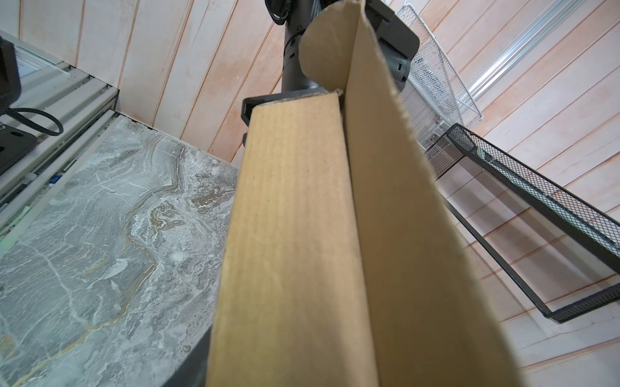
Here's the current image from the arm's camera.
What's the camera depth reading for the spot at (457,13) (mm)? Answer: about 493 millimetres
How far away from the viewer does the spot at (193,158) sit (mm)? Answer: about 466 millimetres
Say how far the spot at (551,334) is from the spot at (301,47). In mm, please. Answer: about 604 millimetres
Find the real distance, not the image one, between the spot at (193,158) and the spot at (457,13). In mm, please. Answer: about 666 millimetres
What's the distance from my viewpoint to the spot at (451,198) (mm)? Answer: about 572 millimetres
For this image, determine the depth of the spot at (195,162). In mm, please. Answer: about 461 millimetres
